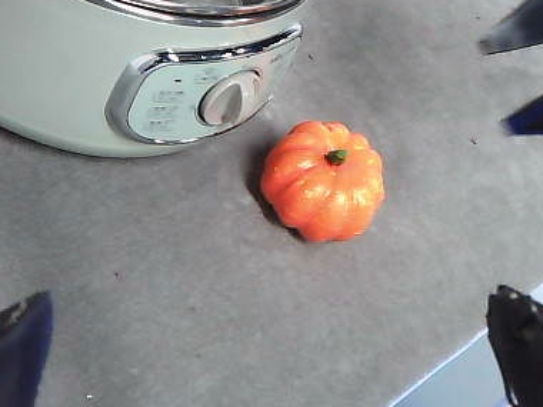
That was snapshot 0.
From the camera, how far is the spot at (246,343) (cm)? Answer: It's 39 cm away.
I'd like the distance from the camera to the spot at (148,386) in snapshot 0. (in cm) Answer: Maybe 35 cm.
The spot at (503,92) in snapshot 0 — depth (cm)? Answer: I'd say 64 cm.
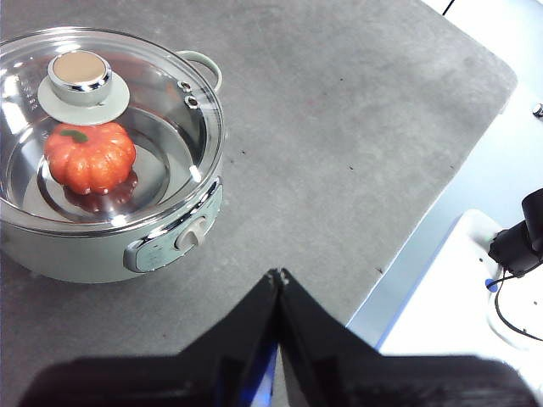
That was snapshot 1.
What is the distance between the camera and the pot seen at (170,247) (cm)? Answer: It's about 37 cm away.
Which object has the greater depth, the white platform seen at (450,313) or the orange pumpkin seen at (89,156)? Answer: The white platform, it's more distant.
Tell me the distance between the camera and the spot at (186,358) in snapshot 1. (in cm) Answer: That's 6 cm.
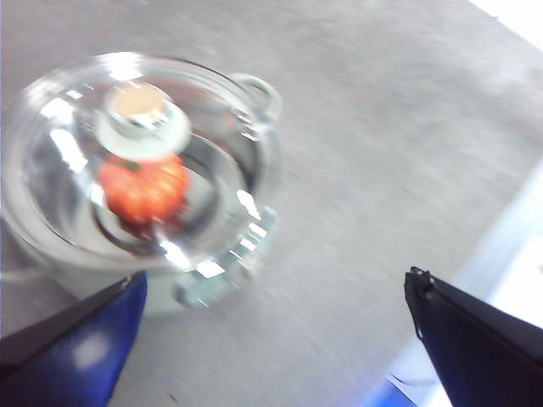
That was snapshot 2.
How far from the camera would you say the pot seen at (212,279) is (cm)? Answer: Its depth is about 35 cm.
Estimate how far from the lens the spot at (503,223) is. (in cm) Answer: Its depth is about 55 cm.
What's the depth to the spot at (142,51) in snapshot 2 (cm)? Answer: The camera is 59 cm from the spot at (142,51) in snapshot 2.
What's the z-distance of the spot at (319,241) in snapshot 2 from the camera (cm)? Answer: Estimated at 49 cm.
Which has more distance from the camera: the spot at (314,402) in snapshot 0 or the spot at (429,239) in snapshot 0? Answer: It's the spot at (429,239) in snapshot 0.
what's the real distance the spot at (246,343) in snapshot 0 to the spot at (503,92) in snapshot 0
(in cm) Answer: I get 40 cm.
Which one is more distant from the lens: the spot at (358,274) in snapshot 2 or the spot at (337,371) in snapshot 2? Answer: The spot at (358,274) in snapshot 2 is more distant.
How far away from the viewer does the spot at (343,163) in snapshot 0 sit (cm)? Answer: Close to 43 cm.
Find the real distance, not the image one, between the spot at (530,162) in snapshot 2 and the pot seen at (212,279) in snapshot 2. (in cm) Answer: The distance is about 55 cm.
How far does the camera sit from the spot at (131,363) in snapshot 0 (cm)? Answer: Looks like 36 cm.
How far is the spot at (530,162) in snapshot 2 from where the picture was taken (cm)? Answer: The camera is 61 cm from the spot at (530,162) in snapshot 2.
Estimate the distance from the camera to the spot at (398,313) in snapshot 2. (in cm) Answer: It's about 46 cm away.
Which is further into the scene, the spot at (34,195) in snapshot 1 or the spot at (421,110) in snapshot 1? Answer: The spot at (421,110) in snapshot 1 is more distant.
